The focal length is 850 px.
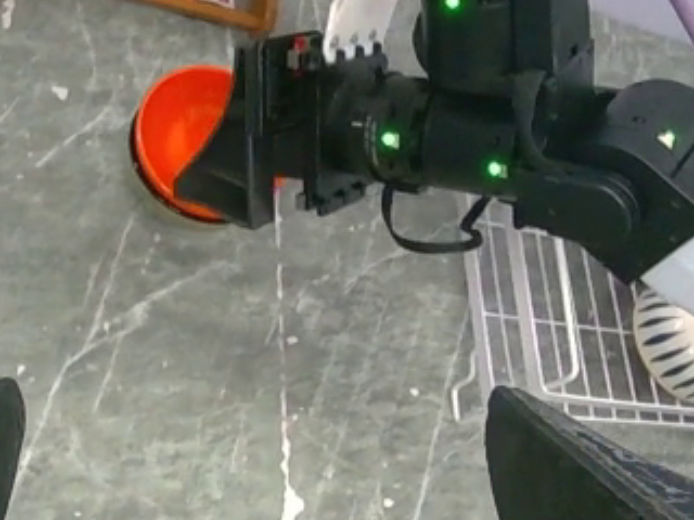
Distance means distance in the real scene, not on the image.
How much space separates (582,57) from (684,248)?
95 millimetres

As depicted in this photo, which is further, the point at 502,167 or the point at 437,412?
the point at 437,412

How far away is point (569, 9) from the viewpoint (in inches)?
14.91

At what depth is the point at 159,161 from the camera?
1.908ft

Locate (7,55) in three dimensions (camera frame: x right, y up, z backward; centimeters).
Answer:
(-25.8, 15.6, -62.7)

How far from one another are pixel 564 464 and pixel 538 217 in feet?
0.973

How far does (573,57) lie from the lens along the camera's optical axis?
38.8cm

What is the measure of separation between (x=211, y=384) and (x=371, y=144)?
0.245 metres

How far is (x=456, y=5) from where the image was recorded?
14.93 inches

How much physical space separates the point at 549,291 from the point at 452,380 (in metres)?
0.155

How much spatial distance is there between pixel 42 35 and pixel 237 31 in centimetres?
17.3

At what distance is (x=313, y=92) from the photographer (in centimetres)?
44.8

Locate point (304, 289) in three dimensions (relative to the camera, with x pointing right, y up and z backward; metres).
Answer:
(-0.035, -0.023, -0.677)

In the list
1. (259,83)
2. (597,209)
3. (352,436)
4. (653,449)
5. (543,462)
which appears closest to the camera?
(543,462)

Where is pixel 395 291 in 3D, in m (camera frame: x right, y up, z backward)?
(0.039, -0.027, -0.722)

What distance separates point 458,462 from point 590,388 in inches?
6.66

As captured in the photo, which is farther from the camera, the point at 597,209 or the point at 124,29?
the point at 124,29

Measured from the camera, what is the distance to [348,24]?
0.449 meters

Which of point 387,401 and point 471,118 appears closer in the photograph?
point 471,118

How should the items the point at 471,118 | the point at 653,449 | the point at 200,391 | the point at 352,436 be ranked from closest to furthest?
the point at 471,118 < the point at 200,391 < the point at 352,436 < the point at 653,449

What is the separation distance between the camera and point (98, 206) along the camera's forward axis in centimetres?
61.5

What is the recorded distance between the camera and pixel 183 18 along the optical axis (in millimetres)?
723

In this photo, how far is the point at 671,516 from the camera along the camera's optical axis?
9.0 cm
